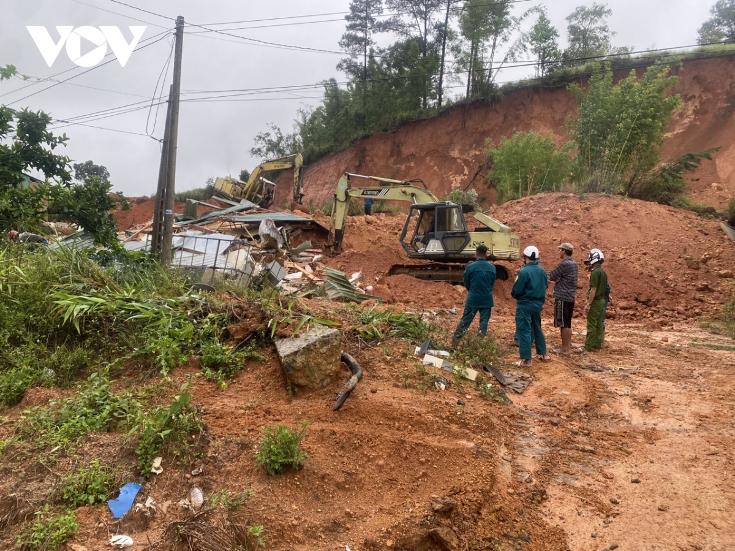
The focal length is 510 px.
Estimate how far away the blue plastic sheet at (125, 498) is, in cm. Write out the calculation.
Edges: (141, 485), (113, 515)
Actual span ≈ 25.3 cm
Apparent span = √((141 - 113)² + (515 - 485)²) = 41 px
Depth = focal length · actual span / apparent span = 510 · 25.3 / 41 = 314.7 cm
